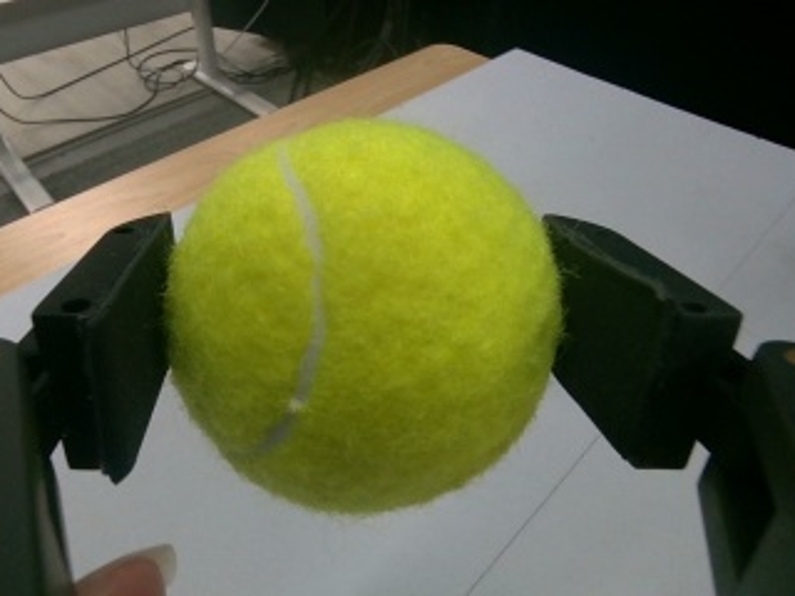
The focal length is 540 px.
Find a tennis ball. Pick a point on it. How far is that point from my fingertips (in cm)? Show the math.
Where the fingertips would meet: at (343, 274), depth: about 10.8 cm
Tennis ball: at (366, 311), depth: about 7.7 cm
Ahead = object depth - fingertip depth = 7.7 - 10.8 = -3.1 cm
Right of the fingertips: about 0.2 cm
Down from the fingertips: about 0.7 cm
Total distance = sqrt(ahead^2 + right^2 + down^2) = sqrt((-3.1)^2 + 0.2^2 + 0.7^2) = 3.2 cm
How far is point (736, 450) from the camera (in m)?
0.072
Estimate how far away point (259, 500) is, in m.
0.246
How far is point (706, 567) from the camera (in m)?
0.230
